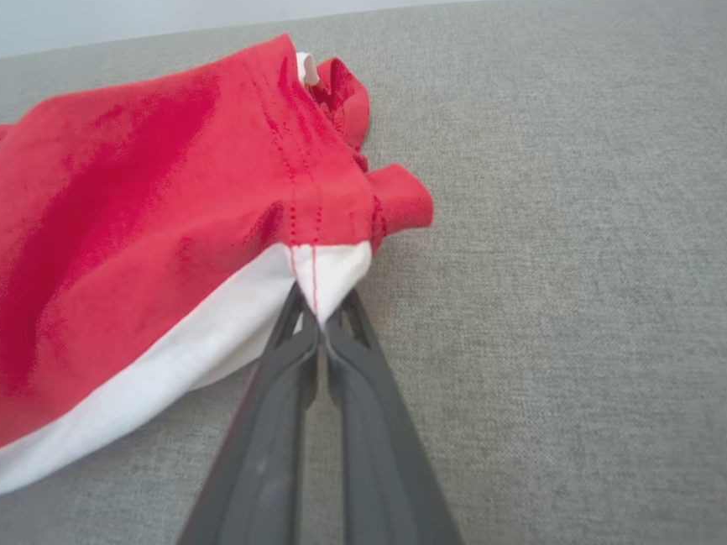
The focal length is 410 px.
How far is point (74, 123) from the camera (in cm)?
11.4
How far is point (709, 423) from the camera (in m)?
0.107
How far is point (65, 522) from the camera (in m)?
0.119
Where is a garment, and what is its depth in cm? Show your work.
Pixel: (94, 243)
Endpoints: (55, 98), (133, 429)
Size in pixels = √((133 - 55)² + (429 - 98)²) = 340 px
Physical size ≈ 9.4 cm
Depth = focal length × physical size / size in pixels = 410 × 9.4 / 340 = 11.3 cm
